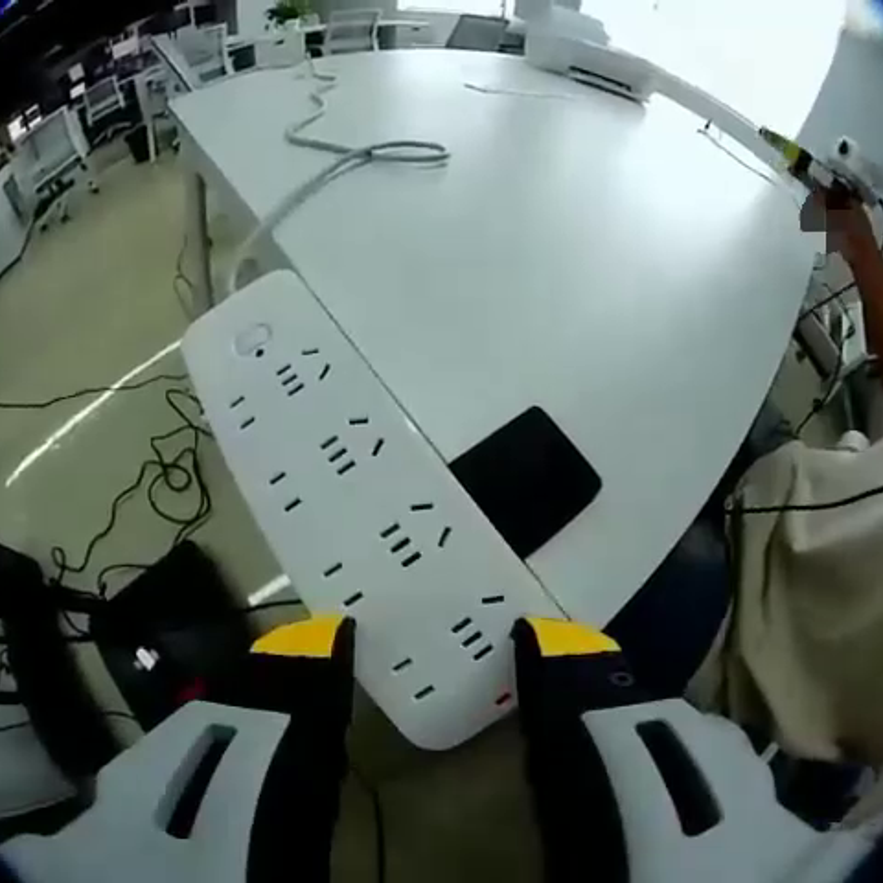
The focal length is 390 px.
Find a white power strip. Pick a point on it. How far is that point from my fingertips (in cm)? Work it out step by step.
Where the fingertips would meet: pixel (418, 591), depth ≈ 12.4 cm
White power strip: pixel (374, 532), depth ≈ 13.5 cm
Forward = object depth - fingertip depth = 13.5 - 12.4 = 1.1 cm
Right of the fingertips ≈ -1.6 cm
Down from the fingertips ≈ -1.8 cm
Straight-line distance = sqrt(forward^2 + right^2 + down^2) = sqrt(1.1^2 + (-1.6)^2 + (-1.8)^2) = 2.6 cm
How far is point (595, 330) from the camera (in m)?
0.20
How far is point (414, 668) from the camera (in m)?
0.12
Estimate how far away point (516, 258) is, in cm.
22.3
